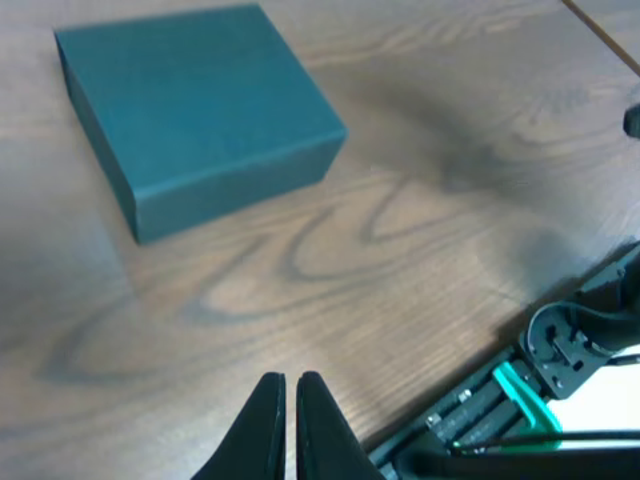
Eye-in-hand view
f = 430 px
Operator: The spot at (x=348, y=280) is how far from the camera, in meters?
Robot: about 0.426 m
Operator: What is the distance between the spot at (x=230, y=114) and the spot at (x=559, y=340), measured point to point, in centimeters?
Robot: about 38.1 cm
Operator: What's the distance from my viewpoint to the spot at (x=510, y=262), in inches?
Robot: about 20.0 in
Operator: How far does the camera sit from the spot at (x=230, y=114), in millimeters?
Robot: about 364 mm
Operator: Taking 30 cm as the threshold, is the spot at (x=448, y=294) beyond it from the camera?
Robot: yes
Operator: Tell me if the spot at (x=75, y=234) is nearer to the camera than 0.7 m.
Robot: yes
